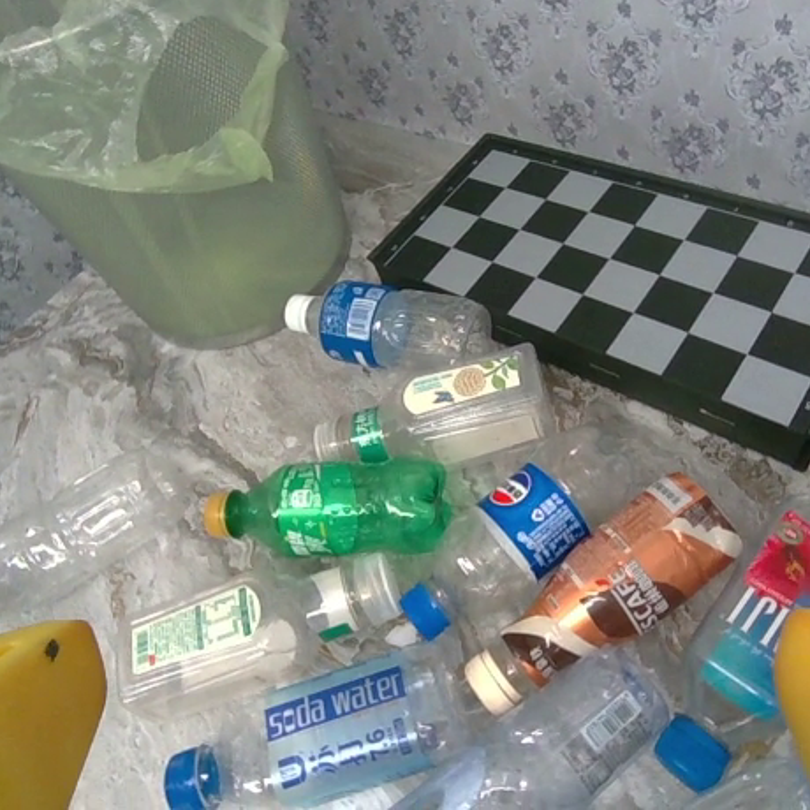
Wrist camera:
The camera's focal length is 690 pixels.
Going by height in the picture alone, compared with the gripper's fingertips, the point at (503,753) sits lower.
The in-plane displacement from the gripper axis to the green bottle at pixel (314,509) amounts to 7.2 centimeters left and 17.4 centimeters down.
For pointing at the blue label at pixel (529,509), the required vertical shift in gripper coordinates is down.
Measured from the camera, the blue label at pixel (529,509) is 39.1 centimeters away.
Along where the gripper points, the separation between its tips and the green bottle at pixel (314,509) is 27.9 centimeters.
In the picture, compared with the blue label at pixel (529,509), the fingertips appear lower.
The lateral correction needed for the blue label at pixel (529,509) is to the right.
